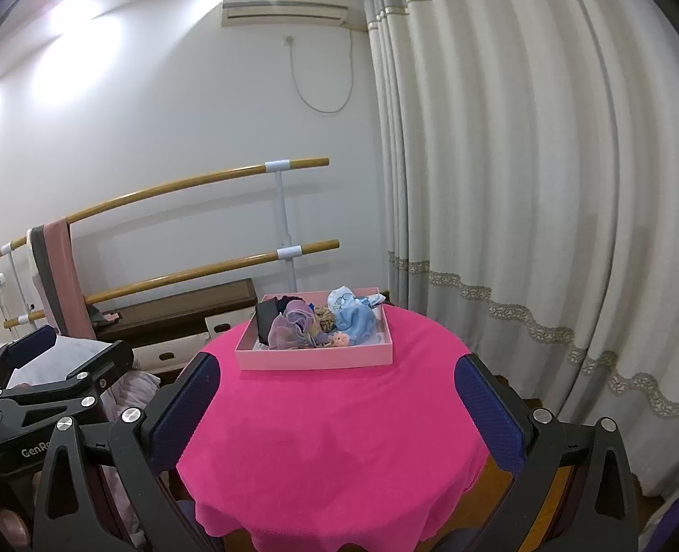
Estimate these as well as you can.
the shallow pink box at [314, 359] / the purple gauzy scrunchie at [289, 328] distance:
7.0 centimetres
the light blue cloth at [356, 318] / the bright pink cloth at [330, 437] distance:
24.9 centimetres
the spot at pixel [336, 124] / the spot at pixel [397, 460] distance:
182.8 centimetres
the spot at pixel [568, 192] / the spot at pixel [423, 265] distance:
102.7 centimetres
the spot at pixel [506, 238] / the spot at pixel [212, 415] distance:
113.4 centimetres
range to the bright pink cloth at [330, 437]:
34.2 centimetres
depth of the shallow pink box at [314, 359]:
47.4 centimetres
